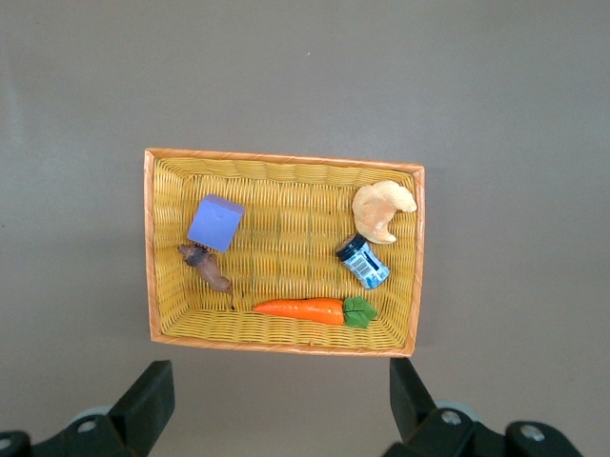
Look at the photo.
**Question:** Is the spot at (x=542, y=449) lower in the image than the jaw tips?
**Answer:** Yes.

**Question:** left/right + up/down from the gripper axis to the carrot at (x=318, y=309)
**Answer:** 3.2 cm to the right and 11.0 cm down.

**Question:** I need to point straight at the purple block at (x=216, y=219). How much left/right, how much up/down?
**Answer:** 11.3 cm to the left and 3.3 cm up.

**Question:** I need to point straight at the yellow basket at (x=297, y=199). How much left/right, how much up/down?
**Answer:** 0.0 cm to the right and 5.9 cm up.

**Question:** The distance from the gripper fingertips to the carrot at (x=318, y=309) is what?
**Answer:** 41.2 cm.

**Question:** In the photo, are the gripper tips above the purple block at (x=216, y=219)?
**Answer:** No.

